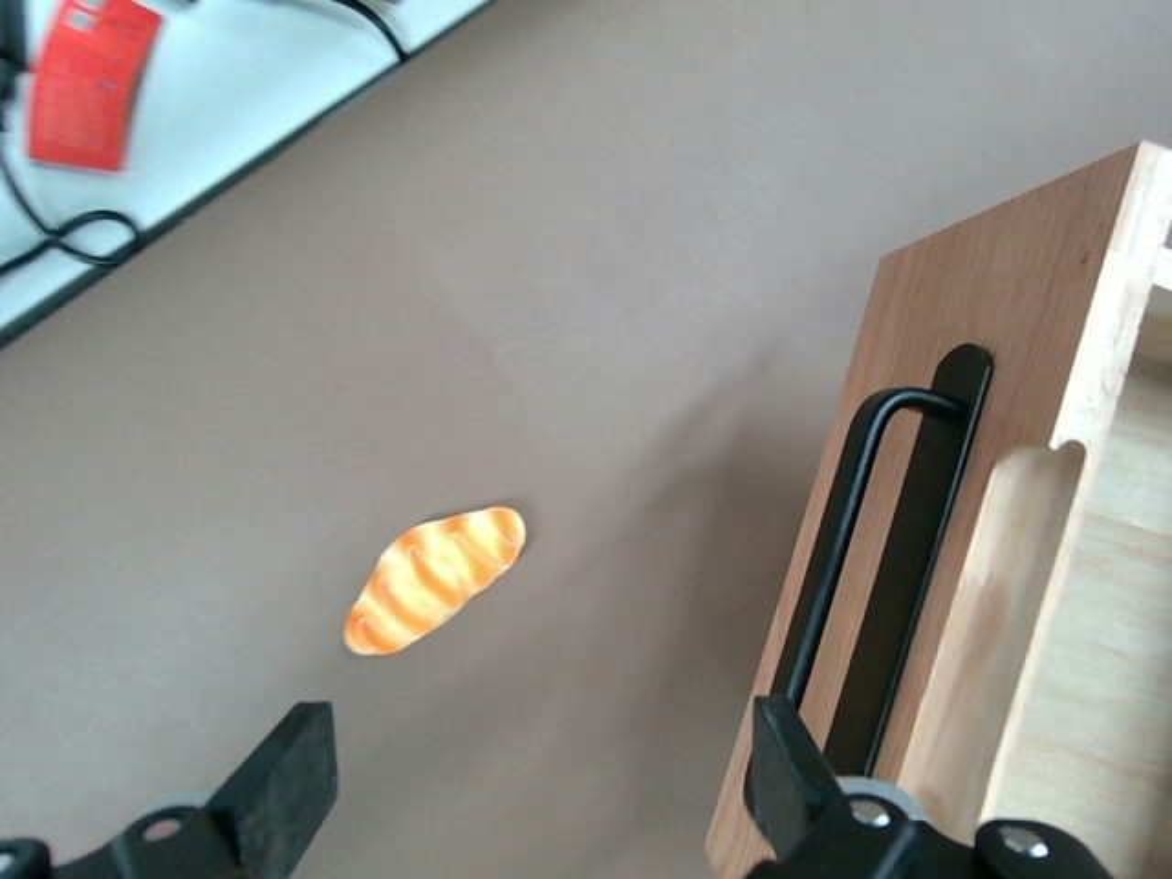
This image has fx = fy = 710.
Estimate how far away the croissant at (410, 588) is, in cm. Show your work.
True span ≈ 13.3 cm
Edges: (347, 642), (506, 508)
Apparent span = √((506 − 347)² + (642 − 508)²) = 208 px
Depth = focal length × true span / apparent span = 710 × 13.3 / 208 = 45.4 cm
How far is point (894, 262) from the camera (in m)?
0.324
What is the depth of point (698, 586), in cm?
50.2
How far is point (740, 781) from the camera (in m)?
0.315
